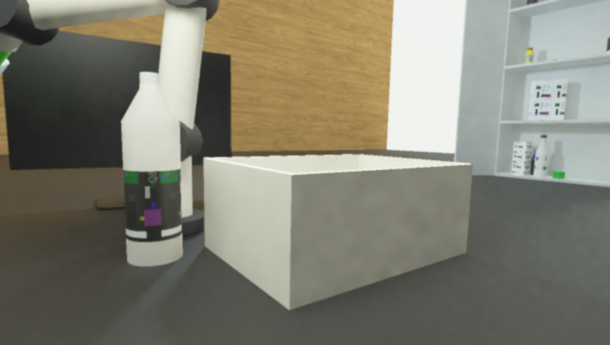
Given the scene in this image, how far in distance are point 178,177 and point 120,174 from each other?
138.3cm

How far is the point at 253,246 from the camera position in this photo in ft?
1.667

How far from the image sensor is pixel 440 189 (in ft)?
1.957

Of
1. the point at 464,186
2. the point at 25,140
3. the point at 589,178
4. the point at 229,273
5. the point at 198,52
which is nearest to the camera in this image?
the point at 229,273

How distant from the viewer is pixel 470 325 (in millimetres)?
408

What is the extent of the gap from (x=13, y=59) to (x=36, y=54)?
1.97 inches

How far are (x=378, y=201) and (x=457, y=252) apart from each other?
24.8 centimetres

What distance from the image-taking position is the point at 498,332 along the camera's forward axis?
1.291 feet

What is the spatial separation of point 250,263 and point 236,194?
106 mm

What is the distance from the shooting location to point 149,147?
55.4 cm

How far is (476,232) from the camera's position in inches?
31.98

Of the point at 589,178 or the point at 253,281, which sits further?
the point at 589,178

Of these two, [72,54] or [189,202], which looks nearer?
[189,202]

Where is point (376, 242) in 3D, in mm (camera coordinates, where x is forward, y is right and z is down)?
(517, 105, 104)

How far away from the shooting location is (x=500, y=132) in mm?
2060

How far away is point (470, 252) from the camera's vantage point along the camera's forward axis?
0.671m

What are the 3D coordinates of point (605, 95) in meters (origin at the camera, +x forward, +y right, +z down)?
(1.793, 1.541, -0.395)
